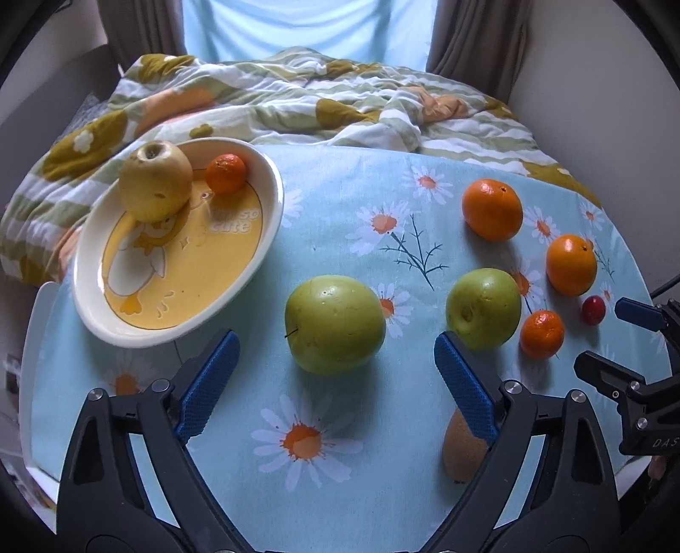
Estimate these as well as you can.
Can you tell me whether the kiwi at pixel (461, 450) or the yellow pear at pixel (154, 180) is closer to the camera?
The kiwi
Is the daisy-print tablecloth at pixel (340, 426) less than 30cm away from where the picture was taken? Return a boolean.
True
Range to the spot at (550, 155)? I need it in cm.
Approx. 73.9cm
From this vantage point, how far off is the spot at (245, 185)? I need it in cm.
Approx. 21.3cm
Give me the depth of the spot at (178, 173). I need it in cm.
Approx. 17.3cm
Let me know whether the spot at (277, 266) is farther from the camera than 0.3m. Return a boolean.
False
